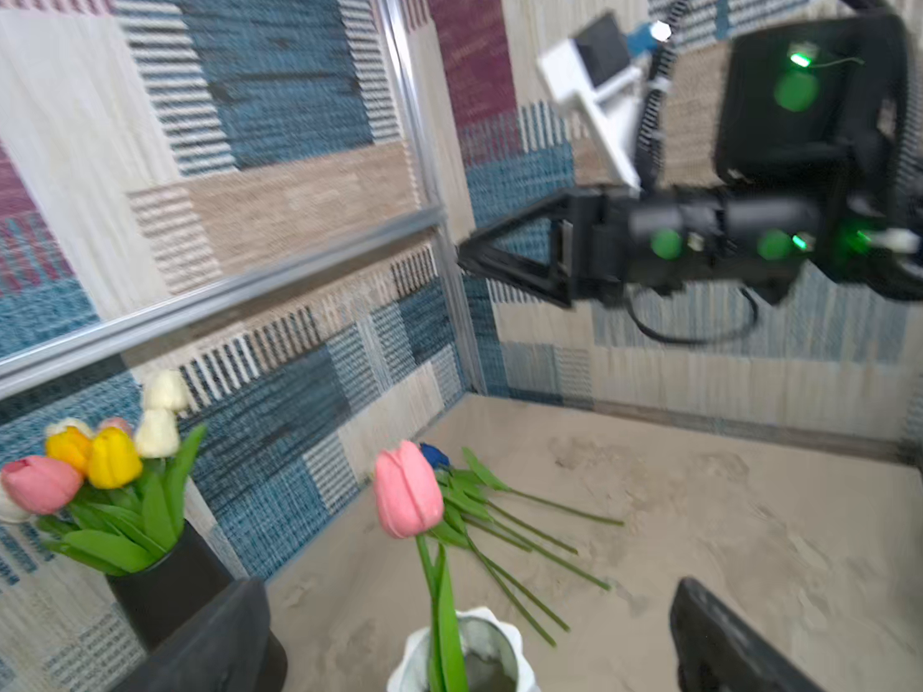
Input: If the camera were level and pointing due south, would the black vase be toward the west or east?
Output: East
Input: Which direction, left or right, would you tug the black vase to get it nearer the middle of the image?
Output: Right
